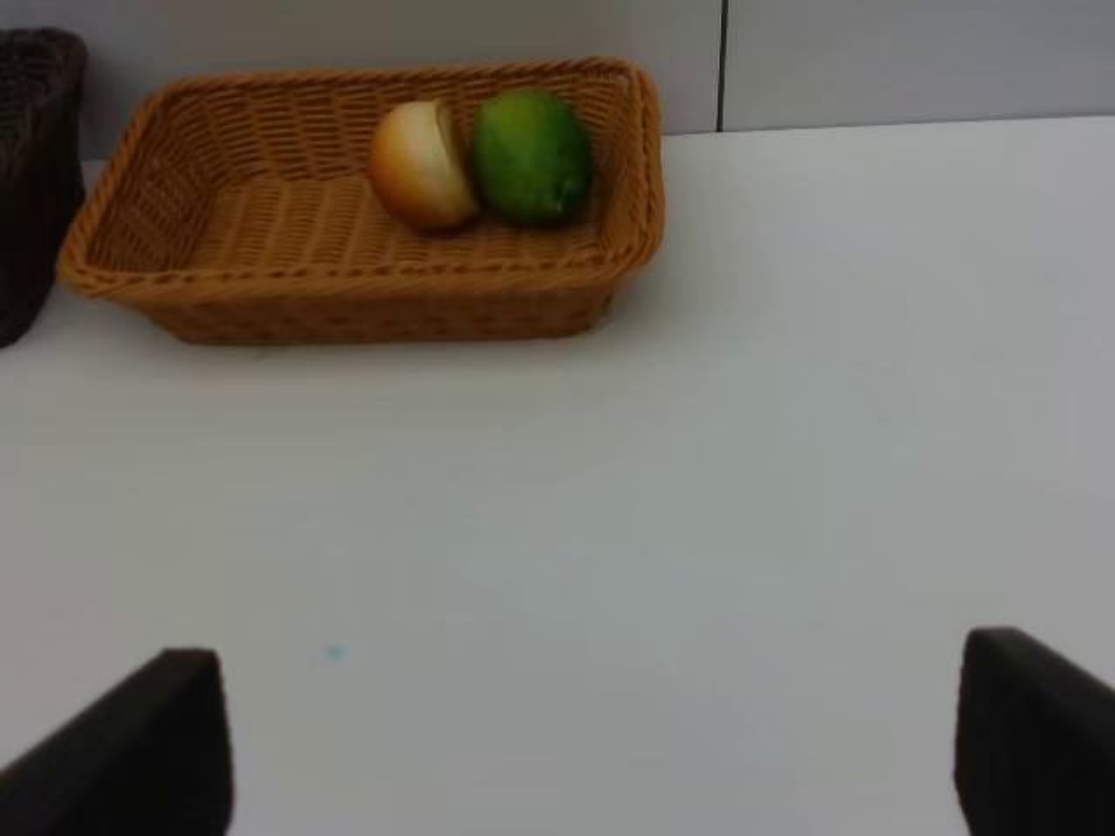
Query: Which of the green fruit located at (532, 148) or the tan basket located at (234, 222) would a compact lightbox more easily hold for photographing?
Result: the green fruit
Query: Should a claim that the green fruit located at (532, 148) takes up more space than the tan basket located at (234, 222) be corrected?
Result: yes
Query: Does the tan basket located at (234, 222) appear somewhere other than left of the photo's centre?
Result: no
